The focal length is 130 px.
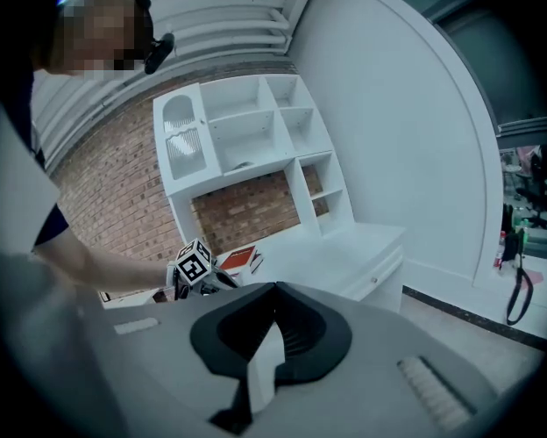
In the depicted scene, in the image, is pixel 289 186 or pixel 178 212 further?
pixel 289 186

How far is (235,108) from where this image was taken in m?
0.806

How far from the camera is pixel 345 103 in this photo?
2.389ft

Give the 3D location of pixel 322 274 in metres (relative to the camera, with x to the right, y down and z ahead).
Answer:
(0.181, 0.208, 0.459)

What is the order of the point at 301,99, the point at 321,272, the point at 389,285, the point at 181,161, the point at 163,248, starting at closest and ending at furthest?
the point at 321,272
the point at 181,161
the point at 389,285
the point at 301,99
the point at 163,248

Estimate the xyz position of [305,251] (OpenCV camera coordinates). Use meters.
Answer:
(0.172, 0.176, 0.693)

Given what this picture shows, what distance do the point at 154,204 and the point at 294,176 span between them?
1.028 metres

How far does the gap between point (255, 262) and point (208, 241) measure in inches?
17.43

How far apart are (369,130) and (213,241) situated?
136.2 centimetres

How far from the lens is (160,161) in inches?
20.48

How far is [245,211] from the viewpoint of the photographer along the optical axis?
0.957 m

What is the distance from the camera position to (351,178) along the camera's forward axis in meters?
1.007

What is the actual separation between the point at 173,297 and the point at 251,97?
170.9 centimetres

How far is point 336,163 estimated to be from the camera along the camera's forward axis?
76.5cm

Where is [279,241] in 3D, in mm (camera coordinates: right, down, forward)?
(40, 159, 915)

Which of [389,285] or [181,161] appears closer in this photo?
[181,161]

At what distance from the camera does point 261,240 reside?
928 mm

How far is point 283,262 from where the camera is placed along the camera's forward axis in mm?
654

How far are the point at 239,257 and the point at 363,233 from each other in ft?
2.251

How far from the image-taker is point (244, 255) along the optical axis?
0.694m

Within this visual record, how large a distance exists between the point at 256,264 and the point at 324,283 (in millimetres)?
397

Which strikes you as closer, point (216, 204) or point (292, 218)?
point (216, 204)

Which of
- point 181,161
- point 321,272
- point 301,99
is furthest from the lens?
point 301,99
